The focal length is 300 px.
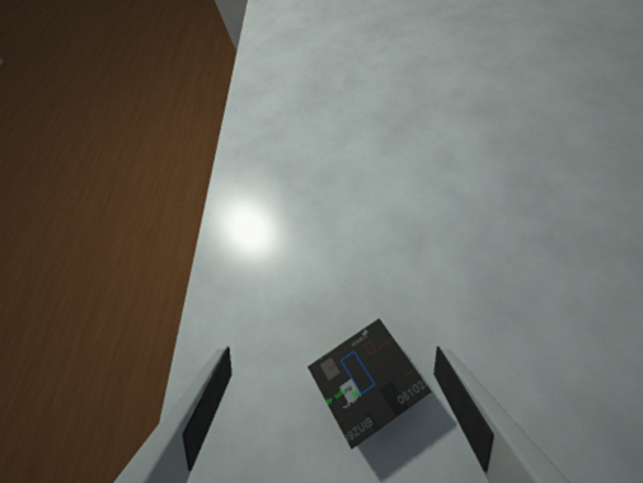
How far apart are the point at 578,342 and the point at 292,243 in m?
0.239

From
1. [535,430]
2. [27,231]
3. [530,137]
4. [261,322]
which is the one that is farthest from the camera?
[27,231]

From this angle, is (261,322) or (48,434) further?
(48,434)

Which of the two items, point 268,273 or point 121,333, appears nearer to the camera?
point 268,273

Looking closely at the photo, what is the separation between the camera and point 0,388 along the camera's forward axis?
1080 millimetres

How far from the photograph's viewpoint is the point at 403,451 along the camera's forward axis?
204mm

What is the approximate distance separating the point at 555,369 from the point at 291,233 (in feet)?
0.775

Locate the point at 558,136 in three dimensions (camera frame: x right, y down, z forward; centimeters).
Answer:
(23.4, -10.4, 29.5)

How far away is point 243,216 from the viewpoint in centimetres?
31.8

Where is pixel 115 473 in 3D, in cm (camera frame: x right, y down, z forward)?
(-62.3, 69.9, 89.0)

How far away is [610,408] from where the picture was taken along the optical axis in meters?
0.196

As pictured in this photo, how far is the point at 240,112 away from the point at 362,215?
233 mm

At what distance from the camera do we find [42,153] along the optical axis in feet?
5.538

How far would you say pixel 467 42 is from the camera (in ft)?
1.246

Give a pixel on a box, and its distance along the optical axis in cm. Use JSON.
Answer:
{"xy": [367, 381], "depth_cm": 20.1}

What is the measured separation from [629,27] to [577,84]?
11.4cm

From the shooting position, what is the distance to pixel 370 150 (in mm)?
328

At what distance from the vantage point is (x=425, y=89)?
1.166ft
